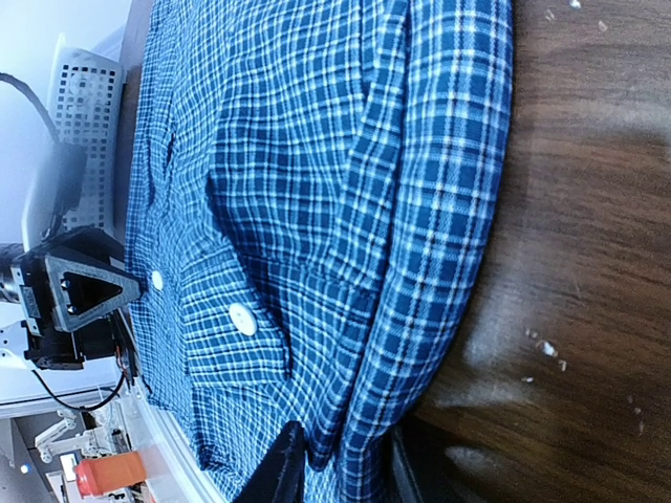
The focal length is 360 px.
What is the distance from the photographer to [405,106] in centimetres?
7.1

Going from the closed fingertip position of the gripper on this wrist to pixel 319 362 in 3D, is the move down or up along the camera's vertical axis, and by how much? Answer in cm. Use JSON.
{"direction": "up", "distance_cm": 2.3}

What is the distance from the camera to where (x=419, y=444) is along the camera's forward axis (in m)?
0.076

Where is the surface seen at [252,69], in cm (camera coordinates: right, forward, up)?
(-3.2, 11.6, 6.5)

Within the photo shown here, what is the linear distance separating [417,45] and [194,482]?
0.369 metres

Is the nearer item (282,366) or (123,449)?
(282,366)

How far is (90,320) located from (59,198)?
0.317 feet

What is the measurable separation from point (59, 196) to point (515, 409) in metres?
0.300

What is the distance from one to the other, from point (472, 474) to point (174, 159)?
7.98 inches

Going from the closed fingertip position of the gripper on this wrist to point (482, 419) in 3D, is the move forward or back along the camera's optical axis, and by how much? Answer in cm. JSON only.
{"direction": "back", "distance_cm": 1.8}

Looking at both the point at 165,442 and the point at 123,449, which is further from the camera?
the point at 123,449

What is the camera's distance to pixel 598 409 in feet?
0.176

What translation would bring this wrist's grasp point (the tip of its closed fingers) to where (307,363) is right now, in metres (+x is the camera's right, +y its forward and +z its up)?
(-0.011, 0.008, 0.021)

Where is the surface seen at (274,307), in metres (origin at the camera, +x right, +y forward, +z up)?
(-0.021, 0.112, -0.019)

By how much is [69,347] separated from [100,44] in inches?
21.11

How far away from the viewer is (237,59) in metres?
0.123

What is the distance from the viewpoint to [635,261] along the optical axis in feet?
0.161

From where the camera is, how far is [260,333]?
112 millimetres

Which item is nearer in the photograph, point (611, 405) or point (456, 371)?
point (611, 405)

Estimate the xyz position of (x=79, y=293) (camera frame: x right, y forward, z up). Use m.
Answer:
(-0.200, 0.220, -0.034)

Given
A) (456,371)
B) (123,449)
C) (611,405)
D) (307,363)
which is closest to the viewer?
(611,405)

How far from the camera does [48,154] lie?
0.190 m

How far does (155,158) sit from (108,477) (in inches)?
30.26

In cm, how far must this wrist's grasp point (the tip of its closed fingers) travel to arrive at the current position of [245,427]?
7.2

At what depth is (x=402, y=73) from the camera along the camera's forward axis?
70 millimetres

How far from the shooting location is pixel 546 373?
0.206 feet

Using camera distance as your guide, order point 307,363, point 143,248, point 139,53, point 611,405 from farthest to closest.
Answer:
point 139,53
point 143,248
point 307,363
point 611,405
